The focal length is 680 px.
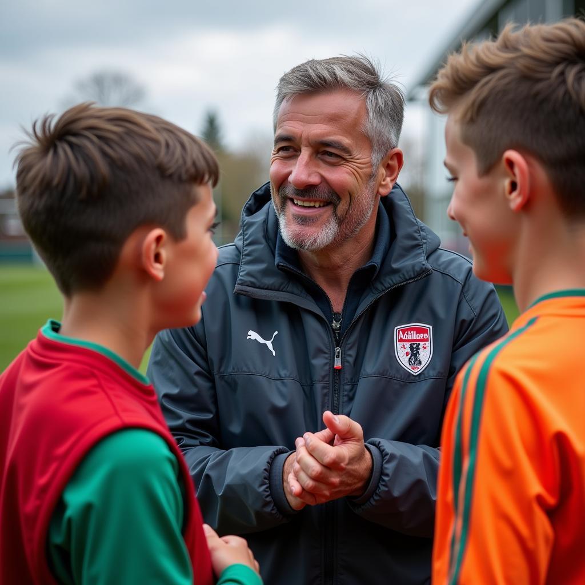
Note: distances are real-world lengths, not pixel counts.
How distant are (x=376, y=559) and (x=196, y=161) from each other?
65.9 inches

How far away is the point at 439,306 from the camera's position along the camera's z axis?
2.79 metres

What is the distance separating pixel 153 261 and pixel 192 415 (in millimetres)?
1240

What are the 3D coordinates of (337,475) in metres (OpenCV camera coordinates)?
(0.16, 0.63, 2.36)

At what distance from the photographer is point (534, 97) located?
1.53 metres

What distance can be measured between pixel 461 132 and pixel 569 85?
258 mm

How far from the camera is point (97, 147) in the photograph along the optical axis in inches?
59.7

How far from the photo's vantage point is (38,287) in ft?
96.9

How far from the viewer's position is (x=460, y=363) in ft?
8.95

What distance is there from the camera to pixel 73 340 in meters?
1.50

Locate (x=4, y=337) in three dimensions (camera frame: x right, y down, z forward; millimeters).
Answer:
(-5581, 868, 13258)

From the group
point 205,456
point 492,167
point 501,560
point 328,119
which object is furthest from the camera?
point 328,119

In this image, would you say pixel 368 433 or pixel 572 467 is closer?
pixel 572 467

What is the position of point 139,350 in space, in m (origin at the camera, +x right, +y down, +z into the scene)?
(-0.37, 0.14, 1.63)

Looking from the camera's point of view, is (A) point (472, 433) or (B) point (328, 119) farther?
(B) point (328, 119)

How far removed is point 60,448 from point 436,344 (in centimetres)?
173

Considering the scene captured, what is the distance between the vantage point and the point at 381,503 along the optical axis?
244cm

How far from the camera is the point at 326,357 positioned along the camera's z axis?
2680mm

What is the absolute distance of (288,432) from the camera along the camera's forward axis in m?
2.66

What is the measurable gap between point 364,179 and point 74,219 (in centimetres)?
184

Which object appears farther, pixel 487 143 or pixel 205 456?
pixel 205 456

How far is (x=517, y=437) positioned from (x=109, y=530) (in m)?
0.80

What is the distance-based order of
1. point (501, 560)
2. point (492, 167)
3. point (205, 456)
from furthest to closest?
point (205, 456)
point (492, 167)
point (501, 560)
